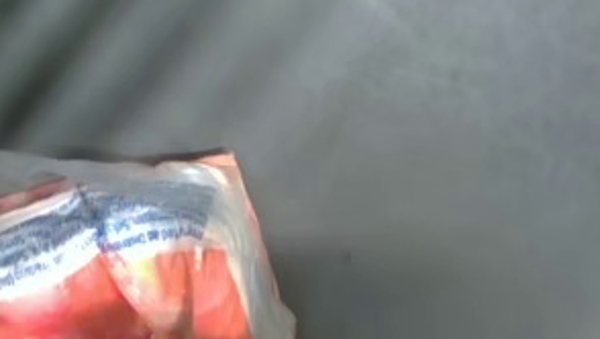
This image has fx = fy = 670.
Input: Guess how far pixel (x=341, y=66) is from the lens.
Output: 9.4 cm
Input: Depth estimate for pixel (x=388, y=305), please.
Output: 10.9 cm
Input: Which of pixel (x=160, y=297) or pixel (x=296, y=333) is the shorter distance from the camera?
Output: Pixel (x=160, y=297)
